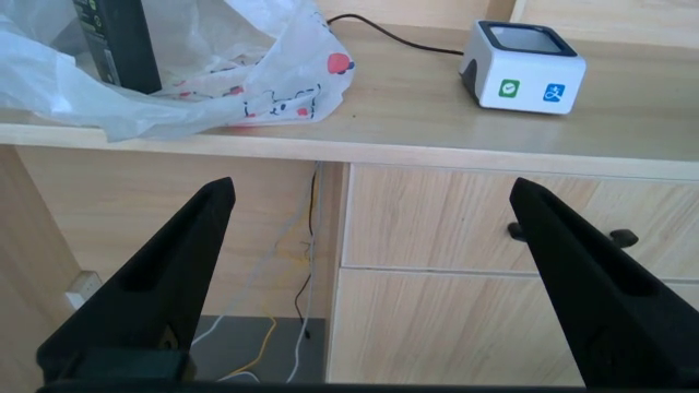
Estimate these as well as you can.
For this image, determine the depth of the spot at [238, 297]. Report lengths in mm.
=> Roughly 1144 millimetres from the viewpoint.
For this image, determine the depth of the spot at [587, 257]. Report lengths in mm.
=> Roughly 90 millimetres from the viewpoint.
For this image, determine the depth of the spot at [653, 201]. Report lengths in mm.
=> Roughly 335 millimetres from the viewpoint.
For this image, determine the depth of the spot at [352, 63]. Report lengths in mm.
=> Roughly 356 millimetres from the viewpoint.
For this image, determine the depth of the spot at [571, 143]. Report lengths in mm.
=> Roughly 319 millimetres from the viewpoint.
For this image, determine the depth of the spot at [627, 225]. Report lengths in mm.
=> Roughly 354 millimetres from the viewpoint.
